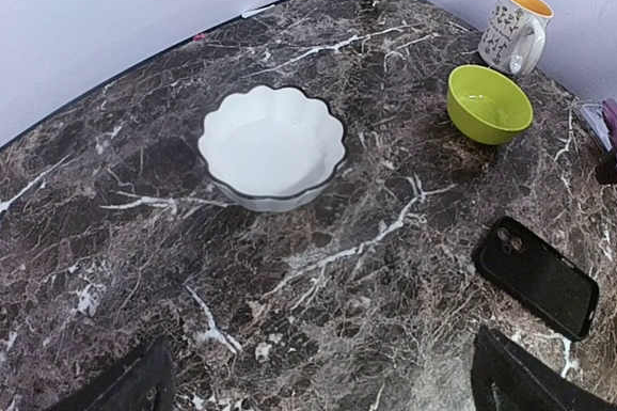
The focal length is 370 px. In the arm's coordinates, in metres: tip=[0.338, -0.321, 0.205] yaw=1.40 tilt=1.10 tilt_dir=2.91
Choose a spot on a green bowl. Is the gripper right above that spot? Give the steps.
Green bowl: pixel (489, 109)
Going straight down, the gripper lands at: (294, 393)
Gap right in the picture: about 0.241 m
Gap up in the picture: about 0.311 m
Picture right, in the arm's axes = (cos(yaw), sin(yaw)) = (cos(1.40), sin(1.40)) = (0.170, 0.985)
Picture up, in the arm's axes = (-sin(yaw), cos(yaw)) = (-0.985, 0.170)
Move = gap right * picture right + gap up * picture up = 0.241 * (0.170, 0.985) + 0.311 * (-0.985, 0.170) = (-0.265, 0.290) m
New position = tip + move = (0.338, -0.321) + (-0.265, 0.290) = (0.073, -0.031) m
Distance to move = sqrt((-0.265)^2 + 0.290^2) = 0.393 m
Lined up (within 0.02 m)? 0.393 >= 0.02, so no
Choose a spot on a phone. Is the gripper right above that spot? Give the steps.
Phone: pixel (515, 258)
Going straight down, the gripper lands at: (294, 393)
Gap right in the picture: about 0.216 m
Gap up in the picture: about 0.111 m
Picture right, in the arm's axes = (cos(yaw), sin(yaw)) = (cos(1.40), sin(1.40)) = (0.170, 0.985)
Picture up, in the arm's axes = (-sin(yaw), cos(yaw)) = (-0.985, 0.170)
Move = gap right * picture right + gap up * picture up = 0.216 * (0.170, 0.985) + 0.111 * (-0.985, 0.170) = (-0.073, 0.232) m
New position = tip + move = (0.338, -0.321) + (-0.073, 0.232) = (0.265, -0.089) m
Distance to move = sqrt((-0.073)^2 + 0.232^2) = 0.243 m
Lined up (within 0.02 m)? 0.243 >= 0.02, so no
